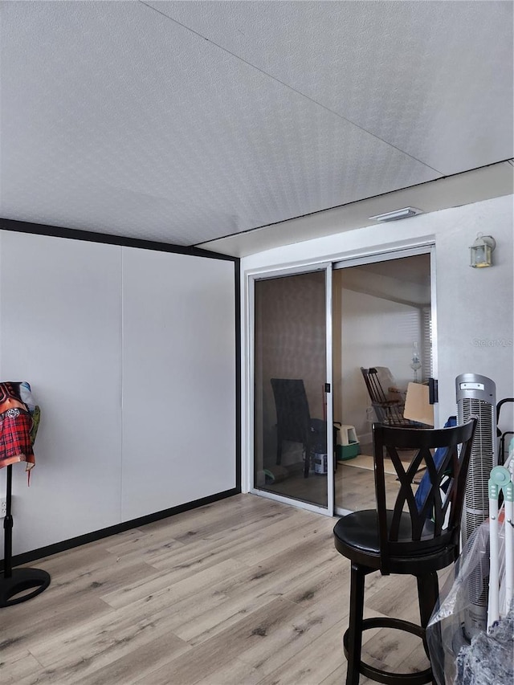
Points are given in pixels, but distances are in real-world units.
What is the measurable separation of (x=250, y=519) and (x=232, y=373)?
4.50 ft

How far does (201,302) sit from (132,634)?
8.84 feet

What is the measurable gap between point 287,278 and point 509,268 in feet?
6.57

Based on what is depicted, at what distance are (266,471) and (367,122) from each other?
11.4ft

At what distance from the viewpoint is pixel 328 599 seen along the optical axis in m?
2.73

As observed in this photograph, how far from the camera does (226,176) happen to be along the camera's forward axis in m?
2.52

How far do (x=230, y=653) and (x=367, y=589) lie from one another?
99 cm

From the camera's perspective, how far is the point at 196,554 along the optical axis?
337 cm

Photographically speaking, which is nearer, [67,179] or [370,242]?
[67,179]

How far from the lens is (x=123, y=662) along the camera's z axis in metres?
2.22

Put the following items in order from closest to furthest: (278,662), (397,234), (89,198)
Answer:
(278,662) < (89,198) < (397,234)

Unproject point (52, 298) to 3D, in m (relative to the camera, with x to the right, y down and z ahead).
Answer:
(-1.47, -0.32, 3.42)

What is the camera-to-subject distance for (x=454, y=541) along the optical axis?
6.25ft

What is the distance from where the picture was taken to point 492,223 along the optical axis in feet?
9.80

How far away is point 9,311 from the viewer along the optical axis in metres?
3.22

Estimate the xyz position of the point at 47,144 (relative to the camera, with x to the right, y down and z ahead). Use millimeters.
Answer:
(-920, -872, 2084)

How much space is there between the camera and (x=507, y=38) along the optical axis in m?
1.41

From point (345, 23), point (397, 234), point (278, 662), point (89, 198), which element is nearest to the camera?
point (345, 23)

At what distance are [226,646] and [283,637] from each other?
289 mm

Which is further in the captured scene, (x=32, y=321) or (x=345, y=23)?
(x=32, y=321)

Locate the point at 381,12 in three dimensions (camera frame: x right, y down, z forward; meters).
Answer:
(0.34, -0.90, 1.29)

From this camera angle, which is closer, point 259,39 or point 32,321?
point 259,39

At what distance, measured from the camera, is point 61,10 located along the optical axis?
128 cm
